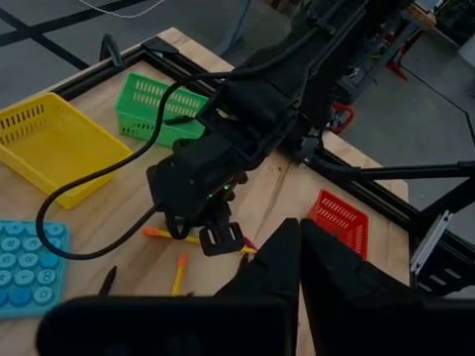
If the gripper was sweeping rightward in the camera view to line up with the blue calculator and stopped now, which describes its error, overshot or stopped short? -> Overshot
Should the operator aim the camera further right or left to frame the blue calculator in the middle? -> Left
